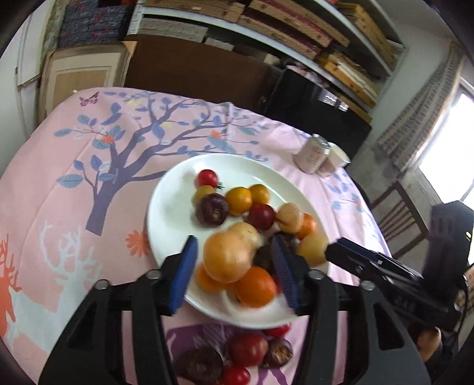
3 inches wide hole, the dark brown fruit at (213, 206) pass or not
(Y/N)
Y

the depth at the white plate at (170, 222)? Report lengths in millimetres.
approximately 202 millimetres

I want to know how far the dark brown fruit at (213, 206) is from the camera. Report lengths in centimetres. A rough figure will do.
approximately 21 centimetres

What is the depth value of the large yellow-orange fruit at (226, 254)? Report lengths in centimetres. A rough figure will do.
approximately 13 centimetres

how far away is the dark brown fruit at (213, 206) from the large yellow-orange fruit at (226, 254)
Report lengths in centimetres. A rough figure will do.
approximately 8 centimetres

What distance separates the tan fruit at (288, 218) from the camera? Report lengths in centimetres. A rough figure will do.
approximately 21 centimetres

